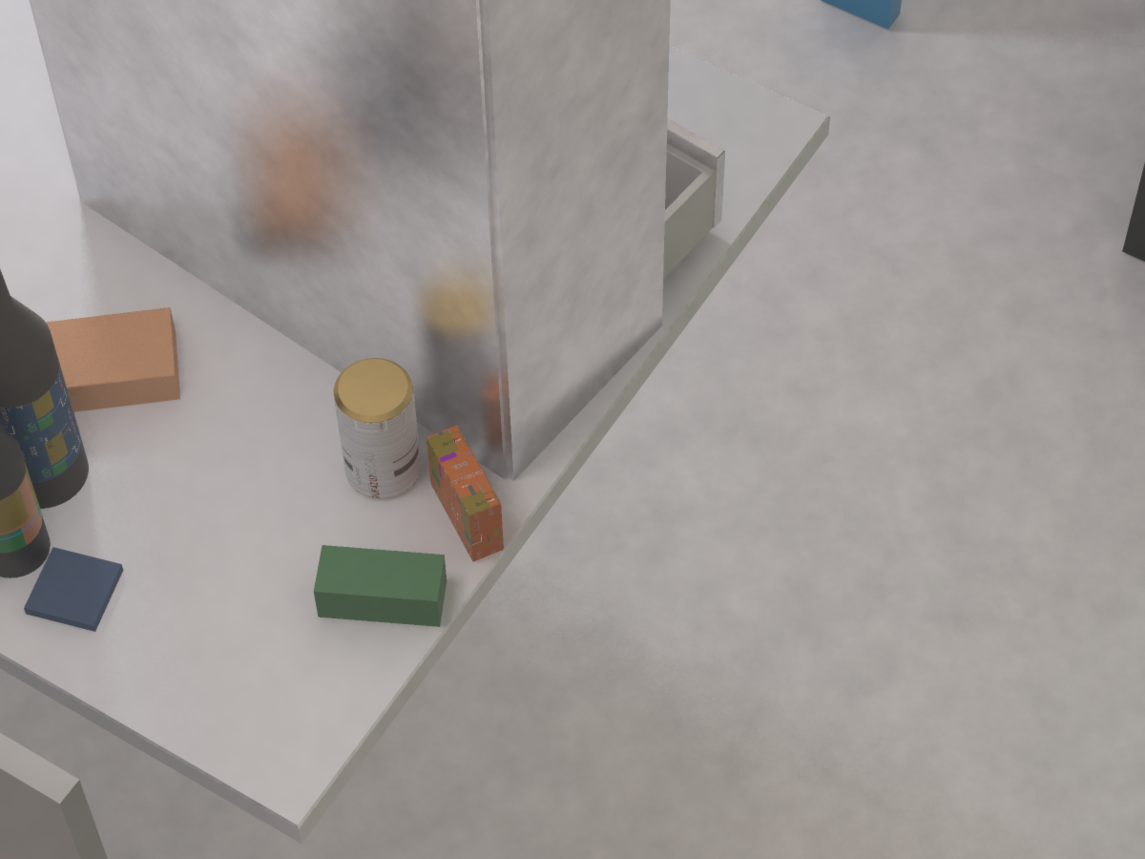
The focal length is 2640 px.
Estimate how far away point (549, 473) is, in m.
2.284
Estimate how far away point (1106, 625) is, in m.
3.076
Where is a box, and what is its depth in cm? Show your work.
Pixel: (465, 492)
Edges: (433, 434), (496, 551)
Size in pixels = sqrt((496 - 433)^2 + (551 - 434)^2) = 133 px
Physical size: about 11.2 cm
Depth = focal length * physical size / size in pixels = 2640 * 11.2 / 133 = 222.3 cm
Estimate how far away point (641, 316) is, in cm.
232.2
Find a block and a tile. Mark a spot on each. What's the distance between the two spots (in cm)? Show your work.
Block: pixel (380, 585), depth: about 217.3 cm
Tile: pixel (73, 589), depth: about 221.1 cm
Gap across the image: about 25.9 cm
Depth gap = 221.1 - 217.3 = 3.8 cm
Distance = sqrt(gap across the image^2 + depth gap^2) = sqrt(25.9^2 + 3.8^2) = 26.2 cm
